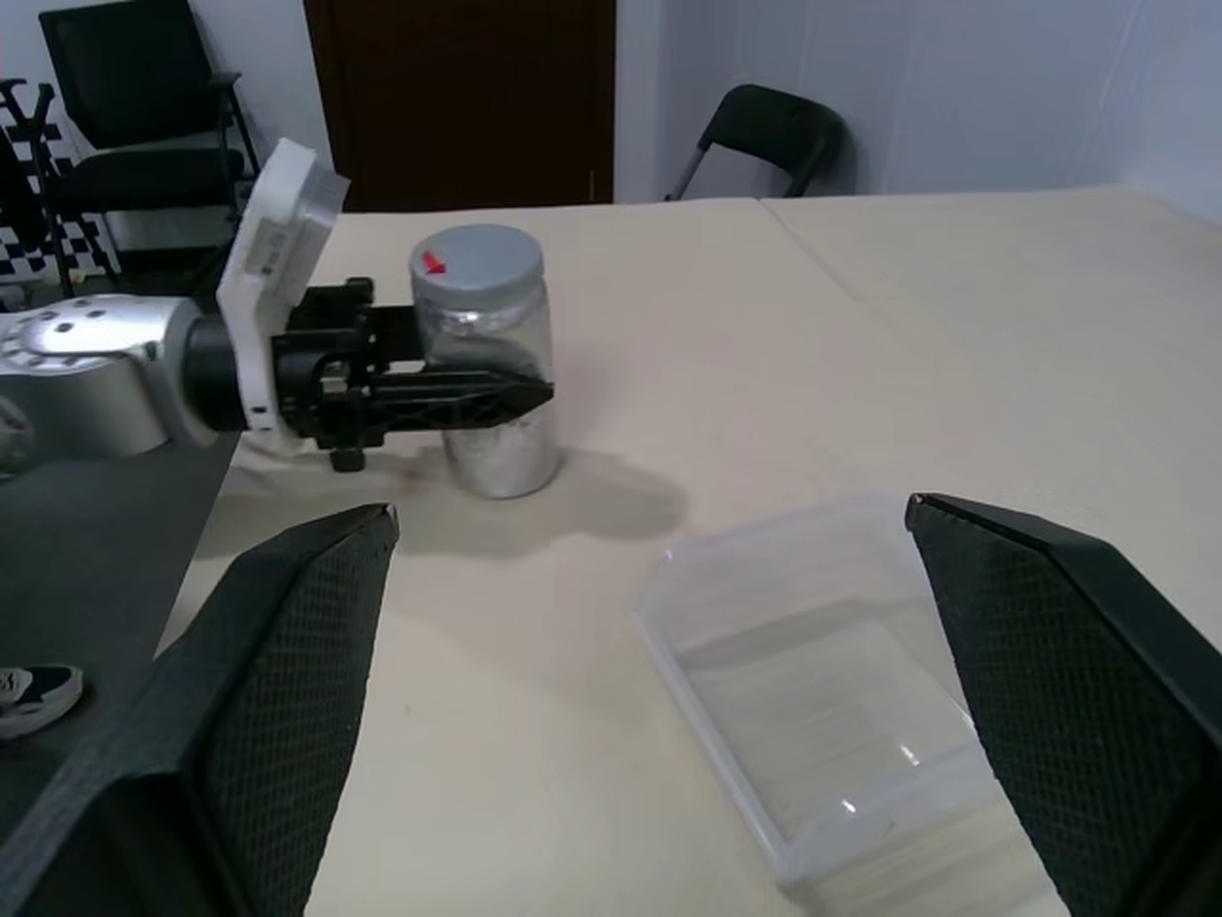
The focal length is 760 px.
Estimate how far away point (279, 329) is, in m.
0.291
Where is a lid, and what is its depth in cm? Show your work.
Location: (468, 266)
Edges: (411, 267), (543, 267)
Size in pixels = 543 − 411 = 132 px
Actual size ≈ 4.9 cm
Distance from the camera = focal length × actual size ÷ size in pixels = 760 × 4.9 ÷ 132 = 28.2 cm
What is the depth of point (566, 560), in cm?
31.0
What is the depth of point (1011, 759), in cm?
7.9
